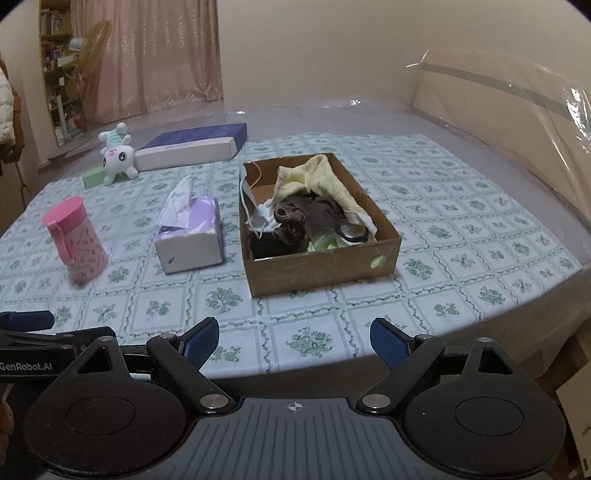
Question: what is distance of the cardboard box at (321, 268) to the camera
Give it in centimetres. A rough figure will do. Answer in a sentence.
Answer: The distance between the lens and the cardboard box at (321, 268) is 36 centimetres.

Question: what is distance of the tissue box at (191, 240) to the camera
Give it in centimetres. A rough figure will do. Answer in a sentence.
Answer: The distance between the lens and the tissue box at (191, 240) is 38 centimetres.

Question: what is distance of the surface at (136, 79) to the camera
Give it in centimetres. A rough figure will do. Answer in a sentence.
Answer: The distance between the lens and the surface at (136, 79) is 168 centimetres.

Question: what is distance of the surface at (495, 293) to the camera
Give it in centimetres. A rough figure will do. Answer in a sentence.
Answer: The distance between the lens and the surface at (495, 293) is 36 centimetres.

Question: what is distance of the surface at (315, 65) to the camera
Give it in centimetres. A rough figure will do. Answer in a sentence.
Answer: The distance between the lens and the surface at (315, 65) is 133 centimetres.

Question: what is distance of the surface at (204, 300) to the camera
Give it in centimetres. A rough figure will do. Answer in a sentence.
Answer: The distance between the lens and the surface at (204, 300) is 37 centimetres.

